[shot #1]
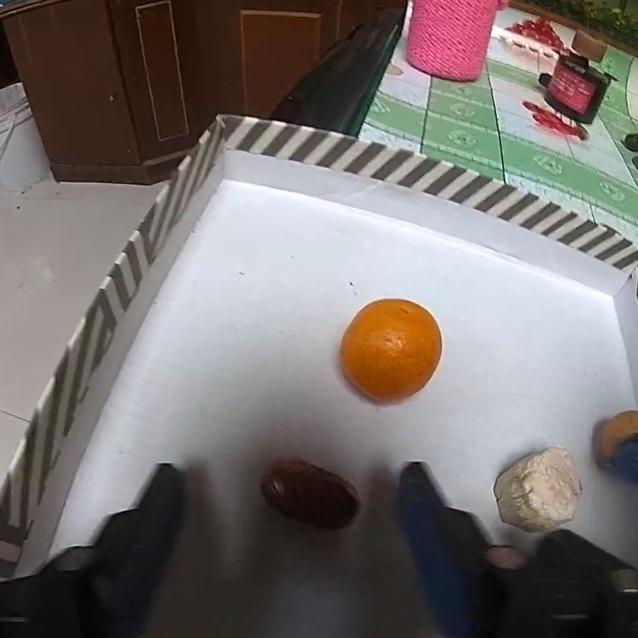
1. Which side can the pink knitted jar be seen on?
right
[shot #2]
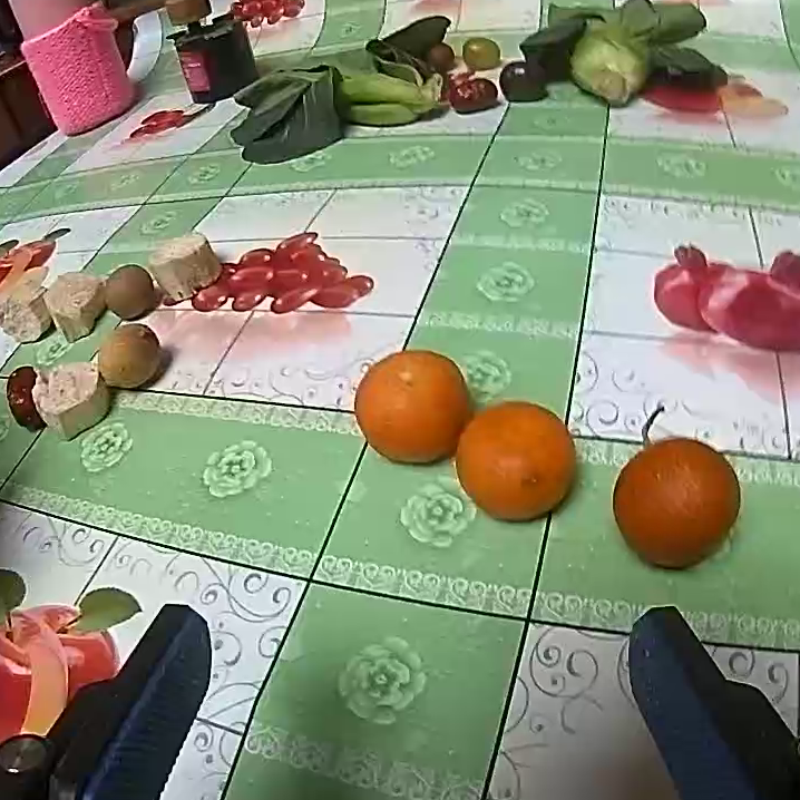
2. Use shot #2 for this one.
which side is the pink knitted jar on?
left
